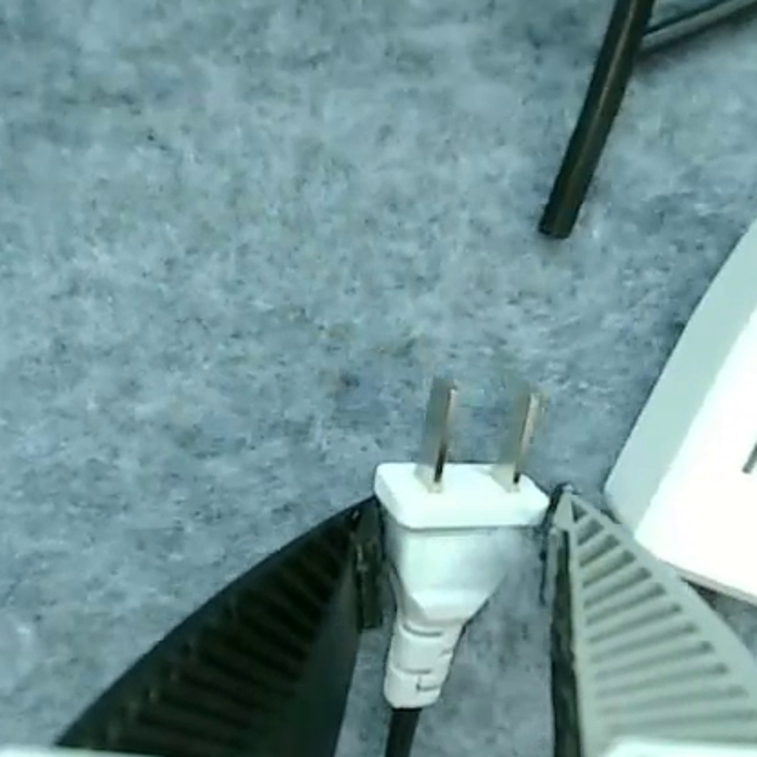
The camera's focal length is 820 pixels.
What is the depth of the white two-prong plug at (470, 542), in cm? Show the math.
Real size ≈ 2.0 cm
Edge pixels: (387, 546), (527, 540)
Size in the image = √((527 - 387)² + (546 - 540)²) = 140 px
Distance from the camera = focal length × real size / size in the image = 820 × 2.0 / 140 = 11.7 cm
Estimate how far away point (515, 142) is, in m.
0.11
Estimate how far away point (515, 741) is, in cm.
13.9
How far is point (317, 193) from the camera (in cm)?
11.6
